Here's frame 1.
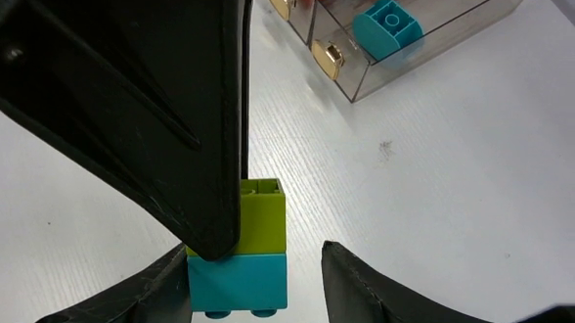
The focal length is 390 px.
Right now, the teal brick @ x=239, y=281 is 2.6 cm from the gripper tips.
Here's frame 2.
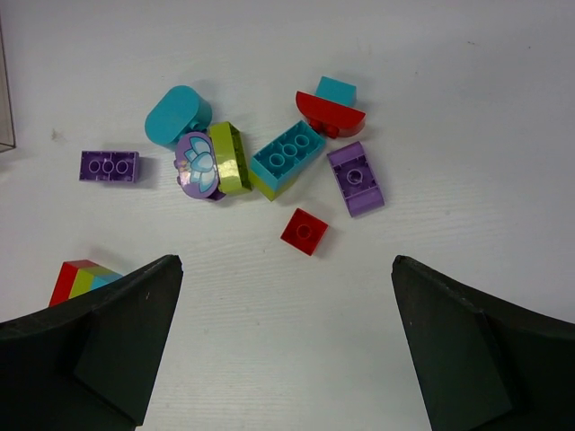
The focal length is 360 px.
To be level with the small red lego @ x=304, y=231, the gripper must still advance 11.2 cm.
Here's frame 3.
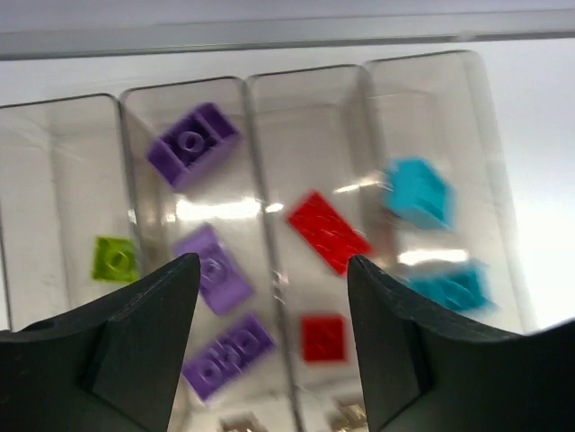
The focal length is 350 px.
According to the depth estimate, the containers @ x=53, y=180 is 26.5 cm from the camera.
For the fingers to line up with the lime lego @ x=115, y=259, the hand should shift 11.1 cm to the left.
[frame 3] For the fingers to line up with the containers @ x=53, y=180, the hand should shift 17.1 cm to the left.
